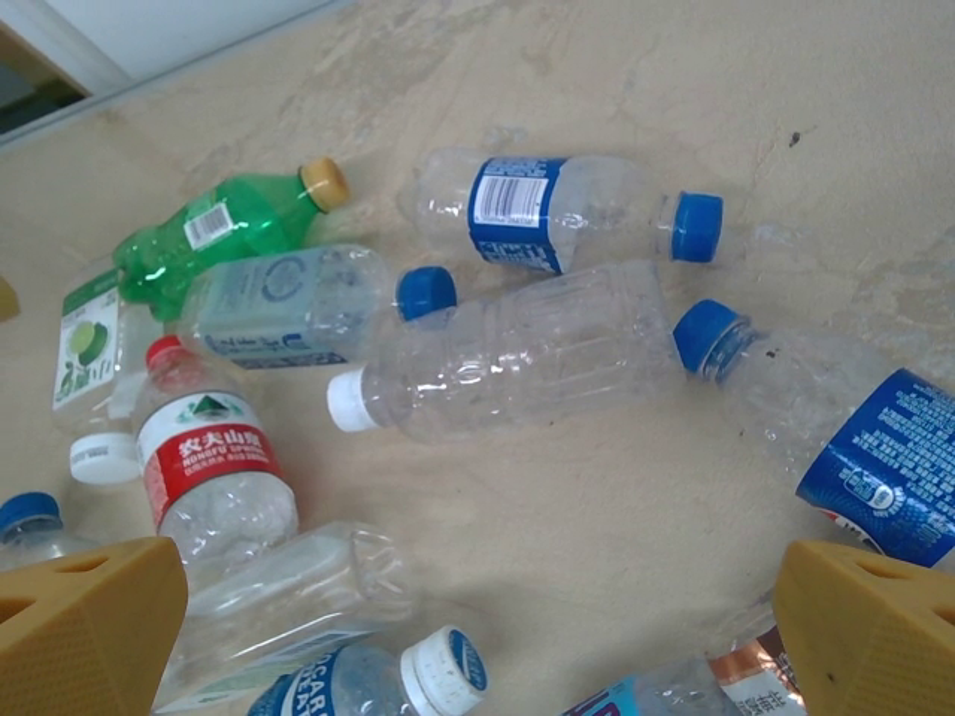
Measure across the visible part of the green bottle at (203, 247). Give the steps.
Physical size ~ 16.8 cm
Opposite edges: (121, 295), (339, 169)
Apparent size = sqrt((339 - 121)**2 + (295 - 169)**2) = 252 px
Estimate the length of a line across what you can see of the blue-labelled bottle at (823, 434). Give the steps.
Physical size ~ 5.3 cm
Opposite edges: (790, 484), (879, 353)
Apparent size = sqrt((879 - 790)**2 + (484 - 353)**2) = 158 px
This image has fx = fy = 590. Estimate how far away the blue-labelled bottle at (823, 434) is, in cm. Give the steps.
Depth = focal length * physical size / apparent size = 590 * 5.3 / 158 = 19.8 cm
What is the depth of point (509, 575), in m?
0.266
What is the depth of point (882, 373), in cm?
19.1
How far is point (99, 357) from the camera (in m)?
0.374
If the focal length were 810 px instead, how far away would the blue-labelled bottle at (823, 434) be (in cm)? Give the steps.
Depth = focal length * physical size / apparent size = 810 * 5.3 / 158 = 27.2 cm
